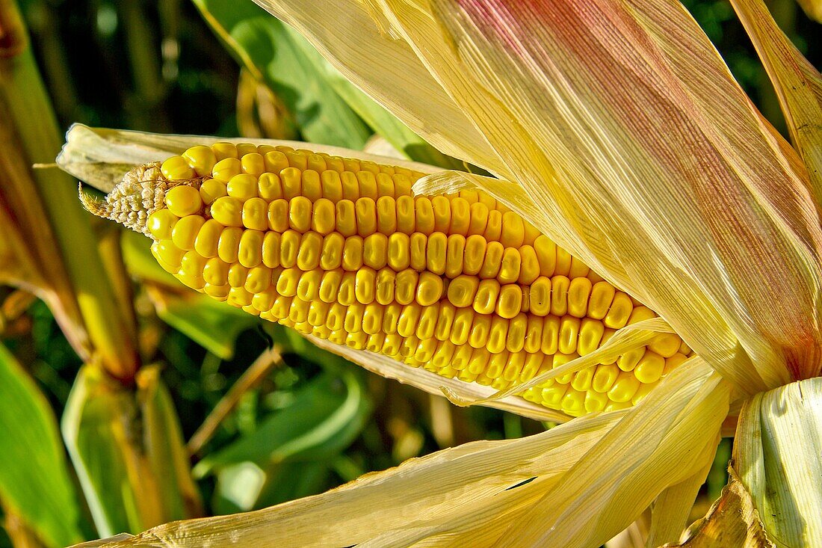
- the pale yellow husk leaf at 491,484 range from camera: 27 cm
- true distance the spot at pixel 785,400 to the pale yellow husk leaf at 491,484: 8 cm
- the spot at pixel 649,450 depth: 25 cm
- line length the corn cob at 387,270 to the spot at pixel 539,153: 5 cm
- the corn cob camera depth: 27 cm
